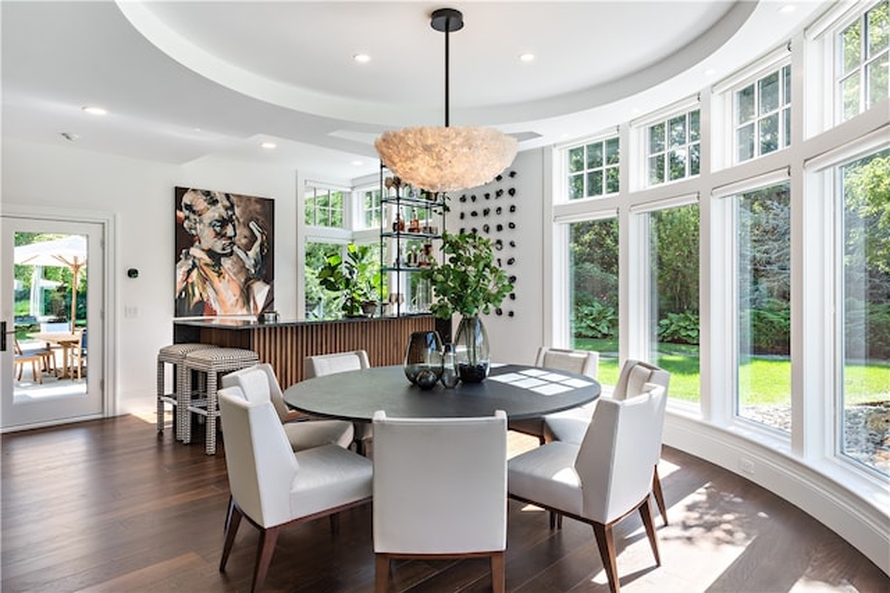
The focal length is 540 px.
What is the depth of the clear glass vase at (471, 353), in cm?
296.5
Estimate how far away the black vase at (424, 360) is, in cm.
285.2
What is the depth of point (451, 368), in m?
2.904
